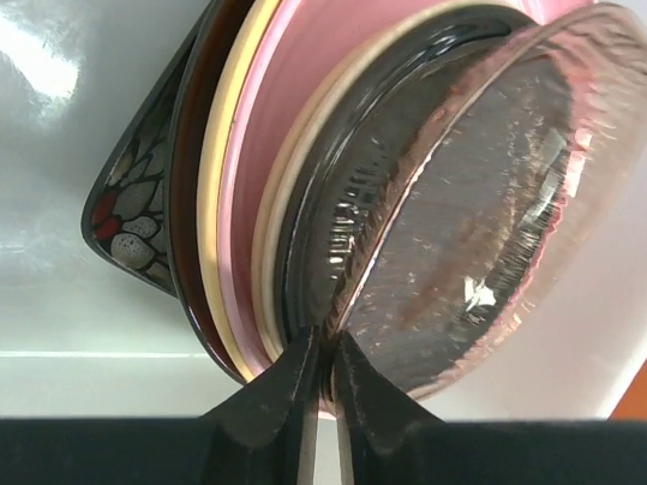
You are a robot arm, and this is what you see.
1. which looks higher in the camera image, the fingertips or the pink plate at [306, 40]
the pink plate at [306, 40]
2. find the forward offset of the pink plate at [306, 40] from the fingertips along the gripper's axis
1.7 inches
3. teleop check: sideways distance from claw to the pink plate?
left: 0.2 inches
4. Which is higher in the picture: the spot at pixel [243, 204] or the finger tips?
the spot at pixel [243, 204]
